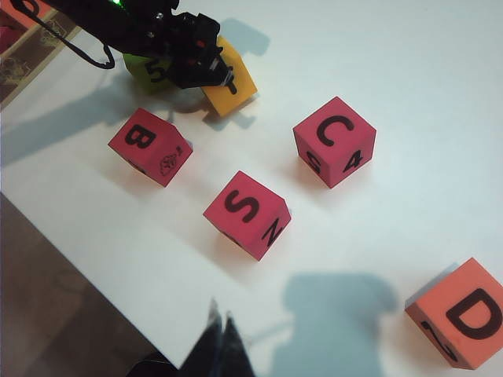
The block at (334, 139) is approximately 7 cm in width.
